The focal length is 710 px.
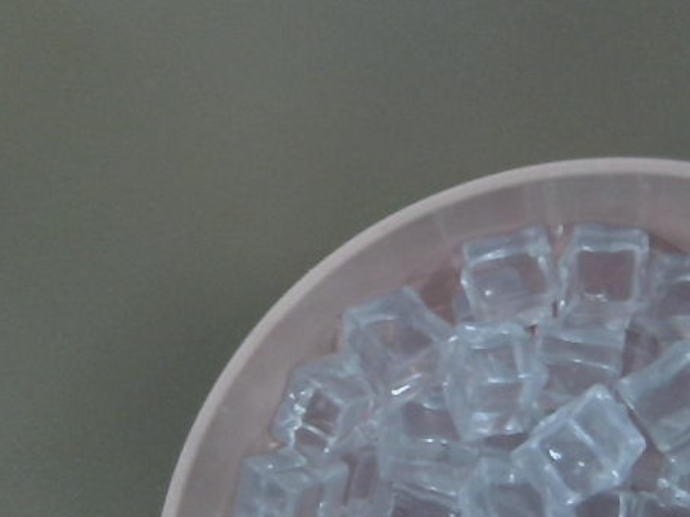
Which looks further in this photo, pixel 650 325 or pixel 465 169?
pixel 465 169

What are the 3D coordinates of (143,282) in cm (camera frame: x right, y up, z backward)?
(-7.7, -0.9, -28.0)

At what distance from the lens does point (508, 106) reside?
10.25 inches

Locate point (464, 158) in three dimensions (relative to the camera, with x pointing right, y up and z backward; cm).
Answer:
(4.4, 3.7, -26.1)

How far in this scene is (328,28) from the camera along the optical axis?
10.95 inches

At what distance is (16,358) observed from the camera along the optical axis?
28.7cm

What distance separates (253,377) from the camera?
0.552 ft

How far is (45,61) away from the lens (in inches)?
11.82

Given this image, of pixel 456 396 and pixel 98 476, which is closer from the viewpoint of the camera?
pixel 456 396

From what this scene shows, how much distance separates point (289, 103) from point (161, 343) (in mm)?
104

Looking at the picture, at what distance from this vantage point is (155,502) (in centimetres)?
26.8

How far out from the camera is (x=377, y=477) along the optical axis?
0.188 meters

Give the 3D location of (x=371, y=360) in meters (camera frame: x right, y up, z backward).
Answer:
(0.007, -0.027, -0.185)

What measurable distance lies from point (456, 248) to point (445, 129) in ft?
0.312

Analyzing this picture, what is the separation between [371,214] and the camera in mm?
266

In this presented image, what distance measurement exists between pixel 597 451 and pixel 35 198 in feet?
0.764

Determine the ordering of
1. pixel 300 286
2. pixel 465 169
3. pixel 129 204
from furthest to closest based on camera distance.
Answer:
pixel 129 204 → pixel 465 169 → pixel 300 286

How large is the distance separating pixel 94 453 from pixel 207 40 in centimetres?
16.5

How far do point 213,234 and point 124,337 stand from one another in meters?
0.052

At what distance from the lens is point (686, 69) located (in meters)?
0.249

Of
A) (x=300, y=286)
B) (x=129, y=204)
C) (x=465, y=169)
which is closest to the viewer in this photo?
(x=300, y=286)

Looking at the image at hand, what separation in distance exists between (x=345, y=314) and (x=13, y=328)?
0.552ft

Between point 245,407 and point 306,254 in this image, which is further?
point 306,254
